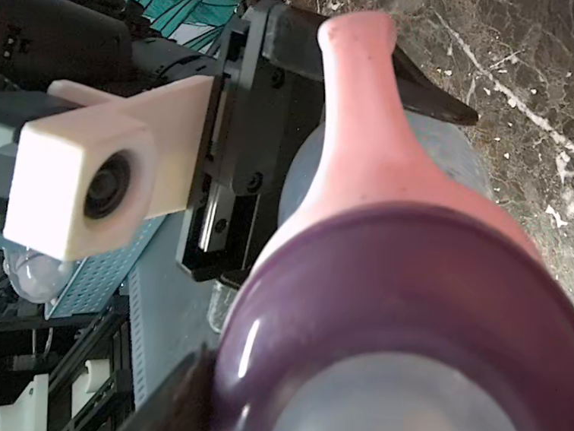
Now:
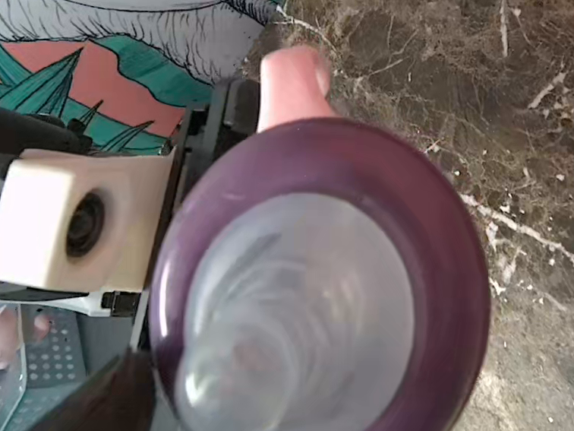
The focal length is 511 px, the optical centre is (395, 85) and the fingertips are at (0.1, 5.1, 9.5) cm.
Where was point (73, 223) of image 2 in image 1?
[93, 188]
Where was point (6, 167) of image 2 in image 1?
[19, 130]
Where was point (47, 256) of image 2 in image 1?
[65, 230]
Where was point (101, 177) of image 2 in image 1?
[120, 142]
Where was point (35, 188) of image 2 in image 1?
[48, 158]
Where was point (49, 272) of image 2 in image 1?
[68, 244]
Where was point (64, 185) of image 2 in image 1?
[78, 159]
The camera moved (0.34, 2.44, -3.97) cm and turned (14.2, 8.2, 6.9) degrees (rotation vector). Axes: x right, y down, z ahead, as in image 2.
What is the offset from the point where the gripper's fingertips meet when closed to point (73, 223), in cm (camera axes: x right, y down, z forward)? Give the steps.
Match in image 1: (93, 188)
Lens distortion: small
Corrected for the turn = (93, 188) rotated by (-14.2, -8.2, -6.9) degrees = (-28, 400)
Shift in y = 400 - 223 = 177 px
Pixels from centre = 400 - 85 = 315 px
Depth = (focal length × move down - pixels from centre × move ahead) / shift = (511 × 2.44 - 315 × (-3.97)) / 177 = (1246.84 - (-1250.55)) / 177 = 2497.39 / 177 = 14.1 cm
Right of the camera ≈ -8.9 cm
Down from the camera ≈ 3.5 cm
Offset = (right, down, depth) - fingertips = (-8.9, 3.5, 14.1) - (0.1, 5.1, 9.5) = (-9.0, -1.6, 4.6) cm
Between the fingers? no
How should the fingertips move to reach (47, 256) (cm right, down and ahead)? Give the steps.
Match in image 1: (65, 230)
Lens distortion: small
Corrected for the turn = (65, 230) rotated by (-14.2, -8.2, -6.9) degrees = (-71, 466)
Shift in y = 466 - 256 = 210 px
Pixels from centre = 466 - 85 = 381 px
Depth = (focal length × move down - pixels from centre × move ahead) / shift = (511 × 2.44 - 381 × (-3.97)) / 210 = (1246.84 - (-1512.57)) / 210 = 2759.41 / 210 = 13.1 cm
Right of the camera ≈ -8.9 cm
Down from the camera ≈ 4.1 cm
Offset = (right, down, depth) - fingertips = (-8.9, 4.1, 13.1) - (0.1, 5.1, 9.5) = (-9.0, -1.0, 3.6) cm
Between the fingers? no
